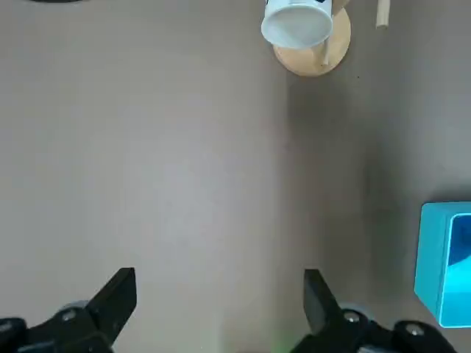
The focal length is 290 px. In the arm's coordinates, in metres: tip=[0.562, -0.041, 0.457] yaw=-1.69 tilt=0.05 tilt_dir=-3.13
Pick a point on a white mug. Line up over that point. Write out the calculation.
White mug: at (295, 23)
Spot straight below the gripper: (235, 166)
Error right in the picture ≈ 0.082 m
Error up in the picture ≈ 0.209 m
Picture right, in the arm's axes = (cos(yaw), sin(yaw)) = (cos(-1.69), sin(-1.69)) = (-0.119, -0.993)
Picture up, in the arm's axes = (-sin(yaw), cos(yaw)) = (0.993, -0.119)
Move = error right * picture right + error up * picture up = 0.082 * (-0.119, -0.993) + 0.209 * (0.993, -0.119) = (0.198, -0.106) m
Target = tip + move = (0.562, -0.041) + (0.198, -0.106) = (0.760, -0.147) m
Length of the move = sqrt(0.198^2 + (-0.106)^2) = 0.225 m
Lined up before moving (within 0.02 m)? 0.225 >= 0.02, so no
